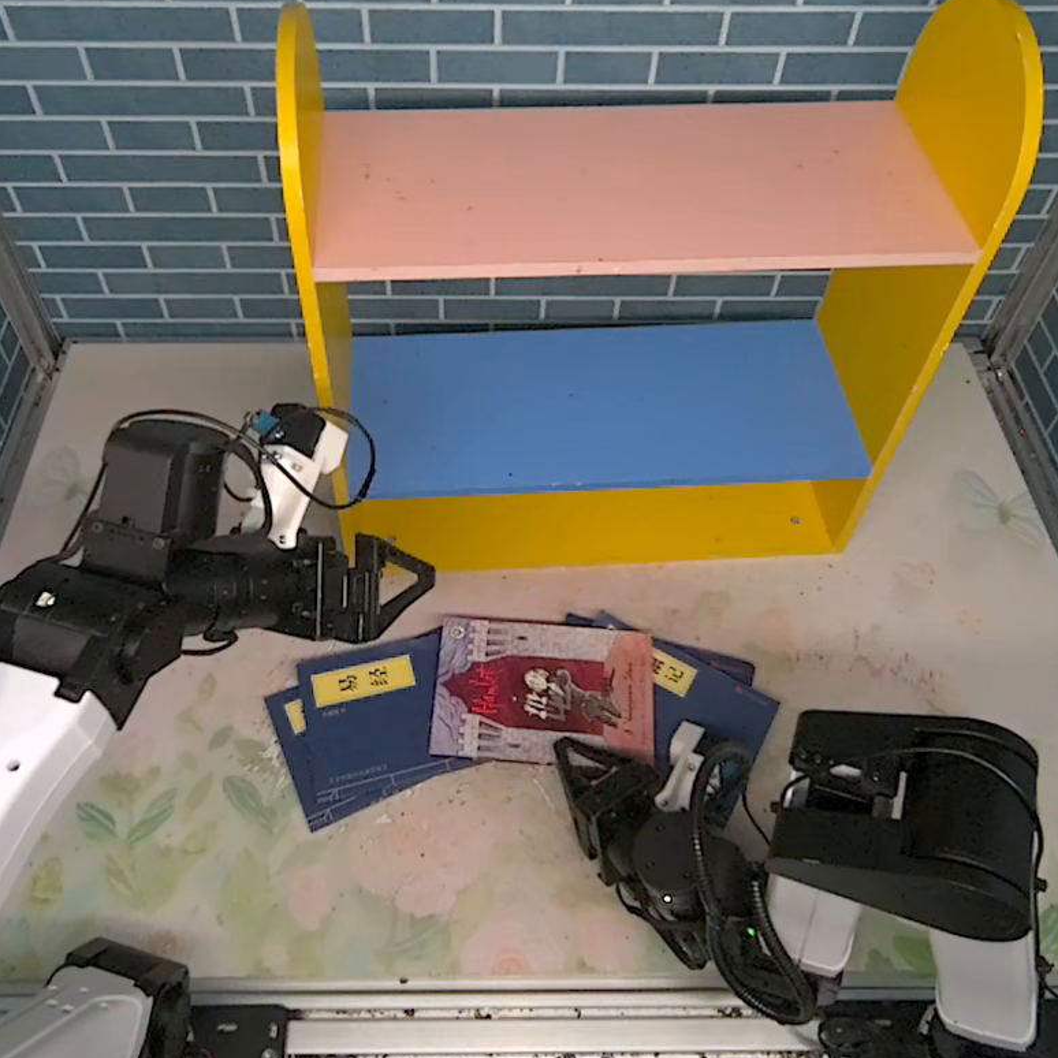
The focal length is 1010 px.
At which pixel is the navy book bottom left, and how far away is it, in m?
(286, 710), 0.927 m
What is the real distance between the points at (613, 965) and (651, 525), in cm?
42.6
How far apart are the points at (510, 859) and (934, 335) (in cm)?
55.6
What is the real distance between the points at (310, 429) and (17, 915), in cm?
51.0
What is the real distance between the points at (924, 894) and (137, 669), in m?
0.405
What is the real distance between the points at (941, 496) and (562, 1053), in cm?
68.7
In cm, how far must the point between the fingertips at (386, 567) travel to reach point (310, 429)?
12.4
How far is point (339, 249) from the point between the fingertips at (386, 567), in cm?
23.4
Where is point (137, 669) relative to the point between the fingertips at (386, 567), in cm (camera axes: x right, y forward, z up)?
-10.5, -21.6, -2.3
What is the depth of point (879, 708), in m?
0.957
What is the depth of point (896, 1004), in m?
0.771
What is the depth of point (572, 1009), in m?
0.787
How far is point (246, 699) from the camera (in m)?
0.950
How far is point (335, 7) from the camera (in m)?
0.955
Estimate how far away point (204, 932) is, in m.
0.818
